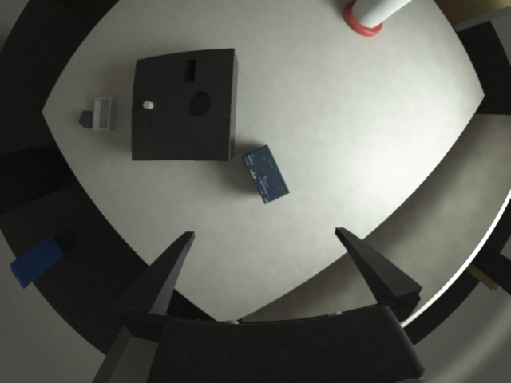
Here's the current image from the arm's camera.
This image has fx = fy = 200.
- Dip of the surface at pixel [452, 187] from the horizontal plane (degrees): 90
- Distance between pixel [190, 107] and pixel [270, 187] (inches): 6.9
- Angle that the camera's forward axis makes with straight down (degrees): 15
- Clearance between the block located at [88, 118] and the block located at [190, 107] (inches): 5.9
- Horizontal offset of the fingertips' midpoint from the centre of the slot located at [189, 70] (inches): 7.8
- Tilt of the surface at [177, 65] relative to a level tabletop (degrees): 0
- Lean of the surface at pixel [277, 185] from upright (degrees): 90
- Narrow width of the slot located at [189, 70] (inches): 0.7
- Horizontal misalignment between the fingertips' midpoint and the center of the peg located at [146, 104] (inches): 8.2
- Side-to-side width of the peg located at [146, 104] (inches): 0.4
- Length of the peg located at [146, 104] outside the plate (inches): 0.5
